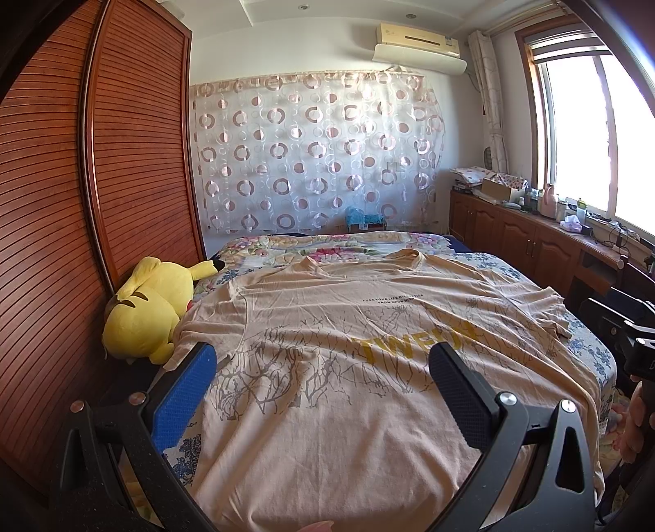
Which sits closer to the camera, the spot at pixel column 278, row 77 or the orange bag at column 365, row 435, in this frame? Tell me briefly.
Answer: I can't spot any orange bag.
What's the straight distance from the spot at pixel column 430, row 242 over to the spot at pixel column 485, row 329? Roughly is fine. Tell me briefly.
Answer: That's roughly 1.3 m.
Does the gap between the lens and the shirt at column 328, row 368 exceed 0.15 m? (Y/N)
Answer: Y
